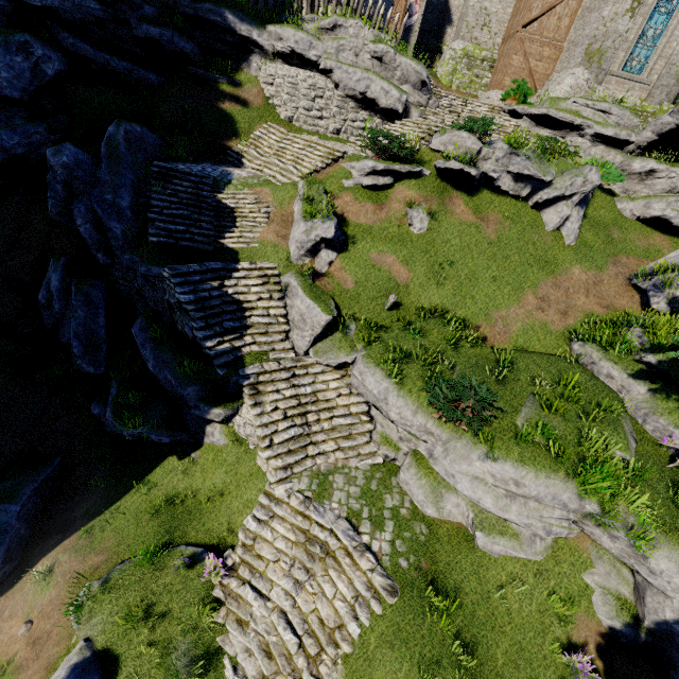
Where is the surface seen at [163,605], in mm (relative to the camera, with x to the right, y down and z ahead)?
(-4251, 6434, 8219)

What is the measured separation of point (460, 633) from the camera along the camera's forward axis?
7.52 m

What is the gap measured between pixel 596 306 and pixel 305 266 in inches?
487

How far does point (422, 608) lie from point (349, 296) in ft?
31.6

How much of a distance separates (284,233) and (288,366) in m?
5.65

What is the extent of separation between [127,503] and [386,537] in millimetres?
8032

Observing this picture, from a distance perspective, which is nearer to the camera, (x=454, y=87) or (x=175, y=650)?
(x=175, y=650)

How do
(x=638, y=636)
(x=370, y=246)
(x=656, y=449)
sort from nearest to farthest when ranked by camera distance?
(x=638, y=636)
(x=656, y=449)
(x=370, y=246)

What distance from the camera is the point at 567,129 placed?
19.3 metres

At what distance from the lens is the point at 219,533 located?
31.7 ft

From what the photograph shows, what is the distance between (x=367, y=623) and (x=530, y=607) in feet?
12.7

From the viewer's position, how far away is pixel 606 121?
1852cm

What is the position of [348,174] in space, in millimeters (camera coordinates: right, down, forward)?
(404, -7395, 15219)

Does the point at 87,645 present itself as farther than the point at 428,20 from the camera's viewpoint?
No

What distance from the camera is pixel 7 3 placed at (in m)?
12.2

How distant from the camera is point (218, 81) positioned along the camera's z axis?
17.6 meters

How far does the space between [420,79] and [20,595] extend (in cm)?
2667

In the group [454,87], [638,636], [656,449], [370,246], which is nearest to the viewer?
[638,636]

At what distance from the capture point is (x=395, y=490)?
10281 millimetres

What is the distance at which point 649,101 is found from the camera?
19.4 metres

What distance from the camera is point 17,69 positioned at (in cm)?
1195

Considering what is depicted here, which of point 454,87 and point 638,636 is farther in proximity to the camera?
point 454,87

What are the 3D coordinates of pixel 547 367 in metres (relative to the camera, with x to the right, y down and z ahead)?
(7.33, 0.99, 11.94)
